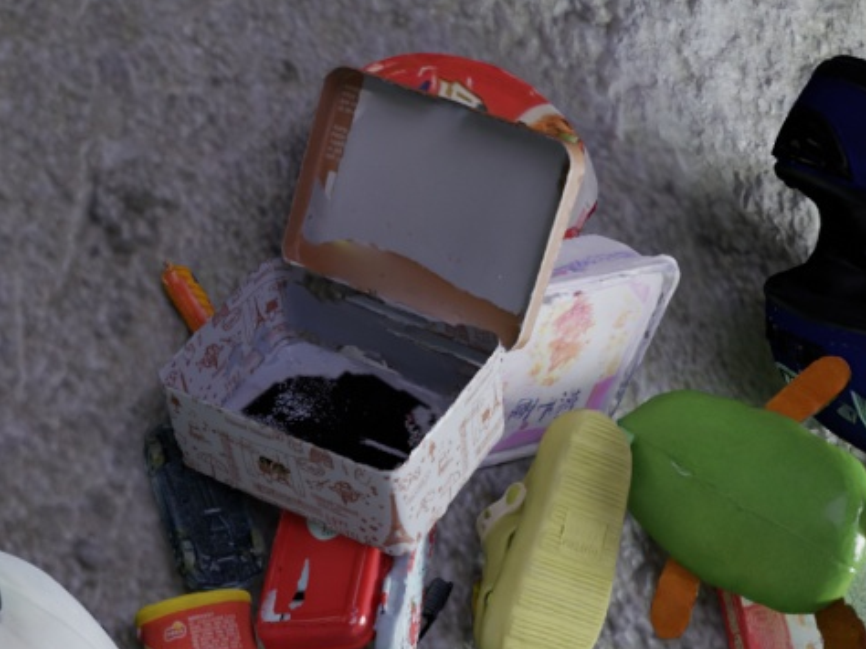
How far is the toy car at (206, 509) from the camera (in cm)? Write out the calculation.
Edge pixels: (167, 425), (215, 589)
Real size ≈ 10.8 cm
Size in the image = √((215 - 167)² + (589 - 425)²) = 171 px
Focal length ≈ 1680 px
Distance = focal length · real size / size in the image = 1680 · 10.8 / 171 = 106.1 cm
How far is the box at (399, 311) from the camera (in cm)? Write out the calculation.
Edge pixels: (464, 105), (285, 512)
Real size ≈ 27.0 cm
Size in the image = √((464 - 285)² + (512 - 105)²) = 445 px
Distance = focal length · real size / size in the image = 1680 · 27.0 / 445 = 101.9 cm
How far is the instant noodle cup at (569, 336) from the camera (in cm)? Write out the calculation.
Edge pixels: (606, 236), (487, 466)
Real size ≈ 17.2 cm
Size in the image = √((606 - 487)² + (466 - 236)²) = 259 px
Distance = focal length · real size / size in the image = 1680 · 17.2 / 259 = 111.6 cm
